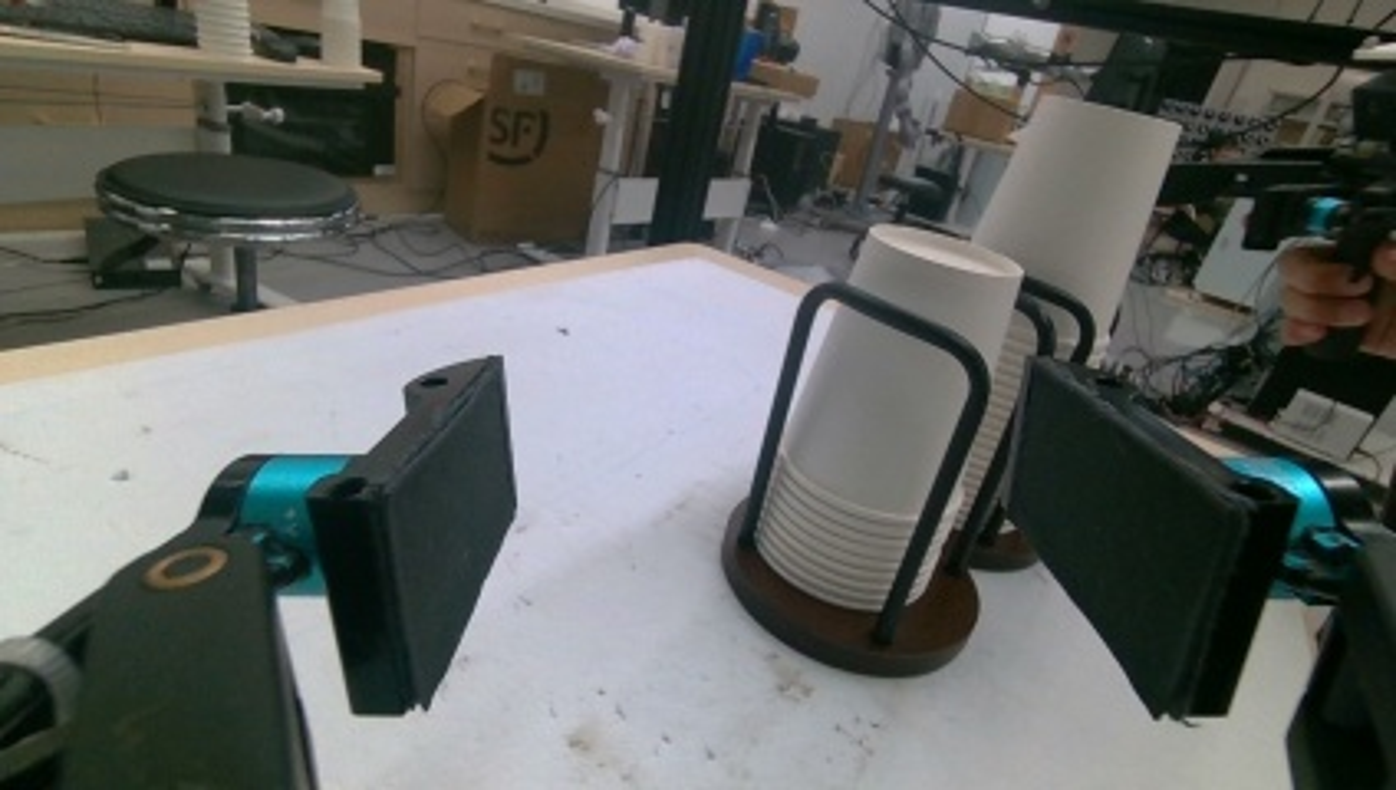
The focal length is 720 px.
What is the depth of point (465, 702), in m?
0.215
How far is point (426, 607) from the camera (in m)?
0.077
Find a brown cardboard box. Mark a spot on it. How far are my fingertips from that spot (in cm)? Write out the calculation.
Where the fingertips would meet: pixel (759, 442), depth: about 11.4 cm
Brown cardboard box: pixel (525, 133), depth: about 251.7 cm
Ahead = object depth - fingertip depth = 251.7 - 11.4 = 240.3 cm
Right of the fingertips: about -62.0 cm
Down from the fingertips: about -93.2 cm
Total distance = sqrt(ahead^2 + right^2 + down^2) = sqrt(240.3^2 + (-62.0)^2 + (-93.2)^2) = 265.1 cm
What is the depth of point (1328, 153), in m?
0.384
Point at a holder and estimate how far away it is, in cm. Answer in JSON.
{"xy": [900, 643], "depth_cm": 26.0}
